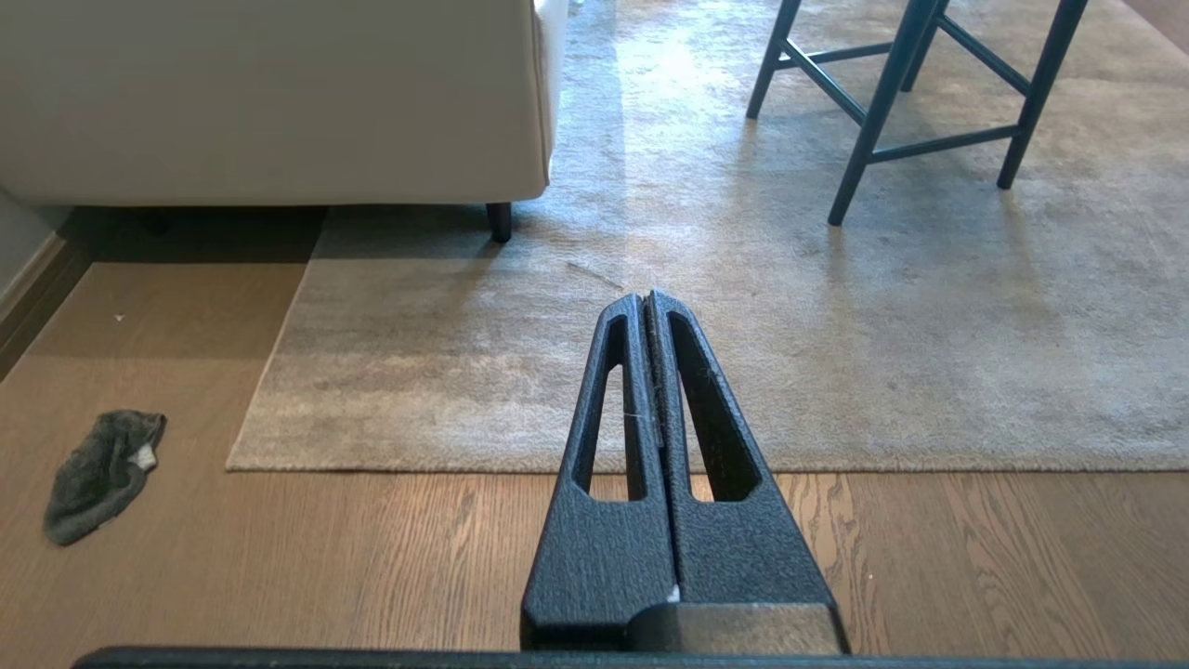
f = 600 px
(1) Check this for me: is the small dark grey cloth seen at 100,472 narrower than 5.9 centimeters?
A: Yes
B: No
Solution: B: No
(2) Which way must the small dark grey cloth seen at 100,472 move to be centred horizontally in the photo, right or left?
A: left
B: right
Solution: B: right
